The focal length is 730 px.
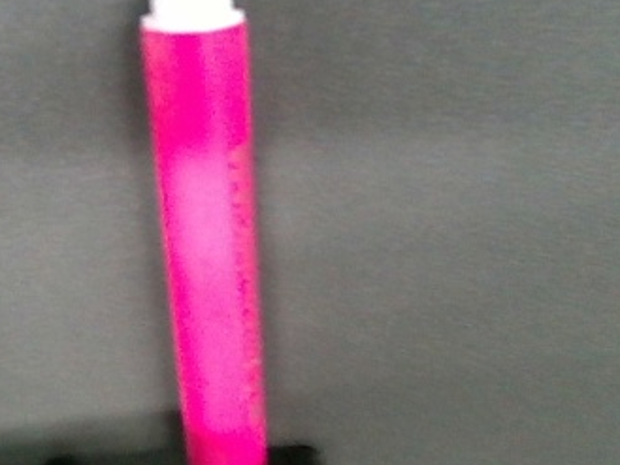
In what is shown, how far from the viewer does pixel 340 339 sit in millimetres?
152

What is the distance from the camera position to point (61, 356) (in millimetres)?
142

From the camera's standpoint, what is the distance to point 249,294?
0.434 ft

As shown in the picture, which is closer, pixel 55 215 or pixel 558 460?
pixel 55 215

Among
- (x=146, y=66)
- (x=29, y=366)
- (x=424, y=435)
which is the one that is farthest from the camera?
(x=424, y=435)

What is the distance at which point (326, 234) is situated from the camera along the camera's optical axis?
0.142m

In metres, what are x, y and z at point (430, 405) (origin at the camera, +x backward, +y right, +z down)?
(-0.162, 0.026, 0.038)

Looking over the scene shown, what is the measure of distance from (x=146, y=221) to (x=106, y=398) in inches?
1.59

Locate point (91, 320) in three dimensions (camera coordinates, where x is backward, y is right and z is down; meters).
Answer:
(-0.140, -0.043, 0.018)

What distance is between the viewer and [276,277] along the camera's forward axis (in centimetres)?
14.4

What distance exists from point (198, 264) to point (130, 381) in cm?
3.8

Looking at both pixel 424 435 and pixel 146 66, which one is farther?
pixel 424 435

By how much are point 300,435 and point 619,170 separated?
3.30 inches

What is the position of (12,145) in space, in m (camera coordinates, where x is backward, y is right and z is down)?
(-0.125, -0.053, -0.015)

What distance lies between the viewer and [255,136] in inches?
5.22

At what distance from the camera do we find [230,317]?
0.131m

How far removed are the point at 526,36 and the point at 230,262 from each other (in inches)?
2.60

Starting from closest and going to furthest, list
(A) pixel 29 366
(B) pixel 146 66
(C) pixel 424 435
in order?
(B) pixel 146 66, (A) pixel 29 366, (C) pixel 424 435

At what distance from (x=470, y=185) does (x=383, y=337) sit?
36 millimetres

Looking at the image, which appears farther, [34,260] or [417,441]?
[417,441]

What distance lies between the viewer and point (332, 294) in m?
0.147

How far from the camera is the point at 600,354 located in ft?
0.538

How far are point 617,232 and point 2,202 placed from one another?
0.120 metres
